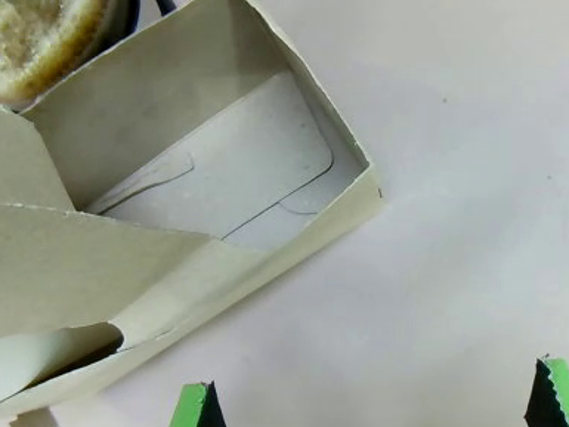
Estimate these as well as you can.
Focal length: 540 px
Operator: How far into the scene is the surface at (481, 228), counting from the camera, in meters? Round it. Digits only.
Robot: 0.23
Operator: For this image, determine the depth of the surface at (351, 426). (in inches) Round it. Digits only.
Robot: 9
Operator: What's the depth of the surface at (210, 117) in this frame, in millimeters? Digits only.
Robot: 263
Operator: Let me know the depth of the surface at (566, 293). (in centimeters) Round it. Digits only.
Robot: 21
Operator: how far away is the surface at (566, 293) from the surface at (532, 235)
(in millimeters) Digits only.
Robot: 30
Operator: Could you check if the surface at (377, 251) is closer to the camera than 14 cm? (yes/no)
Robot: No.
